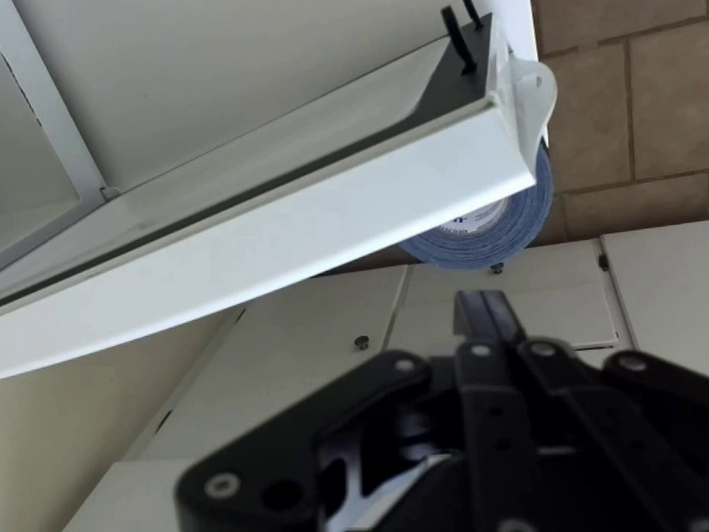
In this photo, does the spot at x=620, y=307 lie less than 1.9m from the point the shot was taken from?
a. No b. Yes
b
Estimate depth: the spot at x=35, y=168.
a. 0.36m b. 0.53m
b
Along the viewing direction, how far away is the spot at x=579, y=97?
a. 1.14m b. 0.74m
a
Determine the distance from the spot at x=579, y=97 to the spot at x=659, y=288.
a. 0.85m b. 3.27m c. 0.44m d. 1.67m
c
Camera-to-spot at x=298, y=346 range?
a. 1.17m b. 0.73m
a
Which of the spot at x=170, y=351 and the spot at x=659, y=288 is at the greater distance from the camera?
a. the spot at x=659, y=288 b. the spot at x=170, y=351
b
Along the viewing direction, how far away is the spot at x=543, y=292?
a. 0.68m b. 1.11m c. 0.41m
b
